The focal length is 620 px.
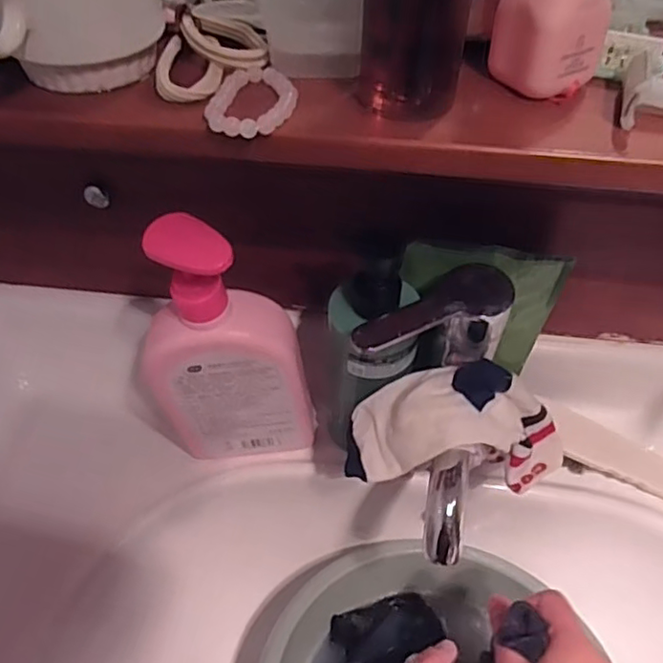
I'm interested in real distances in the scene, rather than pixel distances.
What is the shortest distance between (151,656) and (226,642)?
6.5cm

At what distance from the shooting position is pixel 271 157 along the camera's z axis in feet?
0.94

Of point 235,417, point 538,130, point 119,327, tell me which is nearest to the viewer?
point 538,130

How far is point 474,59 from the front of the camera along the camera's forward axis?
0.33 metres

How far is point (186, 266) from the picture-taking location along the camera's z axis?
323 millimetres

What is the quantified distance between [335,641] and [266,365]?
10.14 inches

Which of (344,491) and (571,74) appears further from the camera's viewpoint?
(344,491)

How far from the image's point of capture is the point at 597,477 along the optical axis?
1.640 ft

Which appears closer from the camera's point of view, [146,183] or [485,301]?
[485,301]

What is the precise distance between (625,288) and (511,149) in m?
0.24

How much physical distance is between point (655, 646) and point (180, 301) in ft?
1.49

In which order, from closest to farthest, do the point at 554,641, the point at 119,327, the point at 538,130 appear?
the point at 538,130 < the point at 554,641 < the point at 119,327

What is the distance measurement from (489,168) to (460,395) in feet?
0.48

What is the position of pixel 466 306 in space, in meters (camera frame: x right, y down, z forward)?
(0.080, -0.015, 0.368)

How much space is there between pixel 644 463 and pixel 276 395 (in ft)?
0.99

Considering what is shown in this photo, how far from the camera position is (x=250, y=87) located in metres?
0.31

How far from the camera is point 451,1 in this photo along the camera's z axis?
26.6cm

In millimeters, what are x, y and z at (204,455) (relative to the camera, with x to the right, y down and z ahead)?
(-102, 100, 501)

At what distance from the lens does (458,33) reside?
279mm

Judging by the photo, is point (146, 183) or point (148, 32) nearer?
point (148, 32)

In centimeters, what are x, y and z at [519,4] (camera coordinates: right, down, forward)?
(8.6, -15.0, 28.6)

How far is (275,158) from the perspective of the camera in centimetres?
28.7

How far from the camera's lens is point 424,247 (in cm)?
41.2
